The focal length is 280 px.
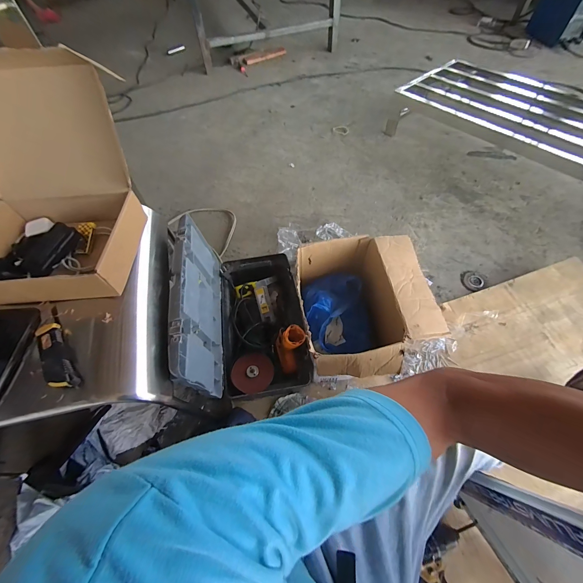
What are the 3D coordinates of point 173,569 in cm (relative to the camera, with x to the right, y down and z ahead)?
(-5.2, 12.2, 12.4)

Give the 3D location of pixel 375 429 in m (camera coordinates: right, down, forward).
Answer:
(0.060, 0.097, 0.200)

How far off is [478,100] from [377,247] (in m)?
1.414

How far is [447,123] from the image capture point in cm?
146.7

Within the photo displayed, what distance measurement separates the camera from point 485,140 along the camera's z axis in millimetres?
1401

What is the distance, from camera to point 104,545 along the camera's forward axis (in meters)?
0.123

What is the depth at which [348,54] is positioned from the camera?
1969 millimetres

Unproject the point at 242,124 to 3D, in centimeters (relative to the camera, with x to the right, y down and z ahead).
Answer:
(-26.7, -91.9, 156.2)

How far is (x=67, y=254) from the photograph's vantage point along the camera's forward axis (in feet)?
1.821

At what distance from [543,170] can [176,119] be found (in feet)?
6.137

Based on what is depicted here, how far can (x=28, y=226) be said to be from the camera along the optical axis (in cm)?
58.0

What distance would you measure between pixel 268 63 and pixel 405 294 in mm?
2081

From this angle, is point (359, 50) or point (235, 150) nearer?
point (235, 150)

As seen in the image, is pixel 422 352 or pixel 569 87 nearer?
pixel 422 352

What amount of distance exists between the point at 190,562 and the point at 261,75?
233.1 centimetres

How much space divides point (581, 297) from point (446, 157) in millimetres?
819

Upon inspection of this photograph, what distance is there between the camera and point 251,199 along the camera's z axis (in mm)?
1238

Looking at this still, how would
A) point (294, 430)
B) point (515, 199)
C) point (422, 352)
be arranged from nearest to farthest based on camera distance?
point (294, 430) → point (422, 352) → point (515, 199)

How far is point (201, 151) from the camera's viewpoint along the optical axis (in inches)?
55.80

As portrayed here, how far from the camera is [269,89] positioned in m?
1.778

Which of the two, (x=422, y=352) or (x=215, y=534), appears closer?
(x=215, y=534)

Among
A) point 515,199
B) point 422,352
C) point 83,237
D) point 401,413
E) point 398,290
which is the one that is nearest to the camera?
point 401,413

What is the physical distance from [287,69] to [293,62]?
0.101 metres
